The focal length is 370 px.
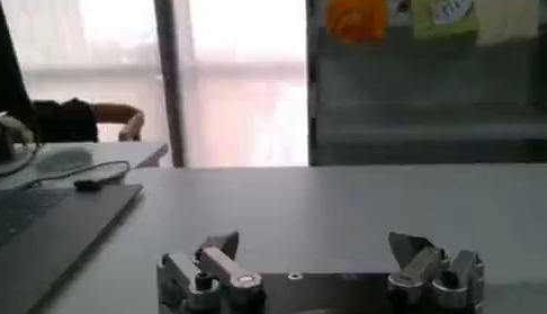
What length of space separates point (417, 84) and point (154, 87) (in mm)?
1242

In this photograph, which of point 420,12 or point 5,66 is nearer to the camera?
point 5,66

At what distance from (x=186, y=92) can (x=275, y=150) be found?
519 millimetres

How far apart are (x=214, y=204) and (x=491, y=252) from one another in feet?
1.195

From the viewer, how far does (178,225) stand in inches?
19.48

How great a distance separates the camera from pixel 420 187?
0.576 m

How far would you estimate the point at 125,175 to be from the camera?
2.286 ft

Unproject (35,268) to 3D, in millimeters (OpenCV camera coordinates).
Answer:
(-242, 113, 391)

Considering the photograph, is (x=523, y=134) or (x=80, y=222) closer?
(x=80, y=222)

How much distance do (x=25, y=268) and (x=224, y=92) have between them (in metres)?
1.479

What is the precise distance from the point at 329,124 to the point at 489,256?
92.7 centimetres

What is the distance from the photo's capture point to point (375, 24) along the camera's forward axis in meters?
1.091

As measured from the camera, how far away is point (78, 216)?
0.508 metres

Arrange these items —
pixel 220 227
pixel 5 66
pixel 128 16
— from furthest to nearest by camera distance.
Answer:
1. pixel 128 16
2. pixel 5 66
3. pixel 220 227

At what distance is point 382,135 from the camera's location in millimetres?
1173

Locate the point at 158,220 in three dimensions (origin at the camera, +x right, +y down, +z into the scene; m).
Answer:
(-0.155, 0.085, 0.513)

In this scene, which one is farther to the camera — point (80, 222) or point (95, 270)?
point (80, 222)

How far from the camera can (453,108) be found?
1413mm

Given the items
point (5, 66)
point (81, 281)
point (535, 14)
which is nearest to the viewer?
point (81, 281)

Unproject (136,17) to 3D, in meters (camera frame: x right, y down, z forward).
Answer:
(-0.651, -0.667, 1.786)

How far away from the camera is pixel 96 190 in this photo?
59.4 cm

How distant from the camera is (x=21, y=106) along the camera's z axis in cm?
92.9

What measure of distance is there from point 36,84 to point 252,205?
1872 millimetres
